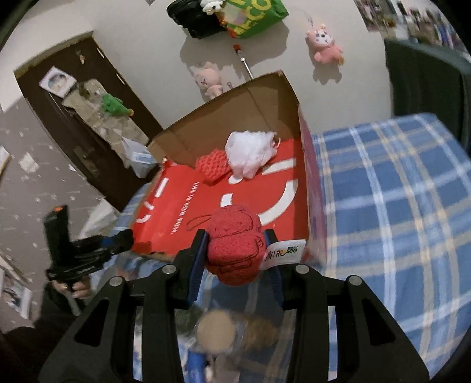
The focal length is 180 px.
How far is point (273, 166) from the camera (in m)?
0.32
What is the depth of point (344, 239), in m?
0.17
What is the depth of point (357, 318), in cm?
4.2
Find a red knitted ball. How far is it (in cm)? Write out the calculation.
Pixel: (213, 166)
Opposite edges: (207, 154), (219, 178)
Apparent size = sqrt((219 - 207)^2 + (178 - 154)^2) = 27 px
Physical size: about 5.2 cm
Depth = focal length * physical size / apparent size = 180 * 5.2 / 27 = 34.7 cm
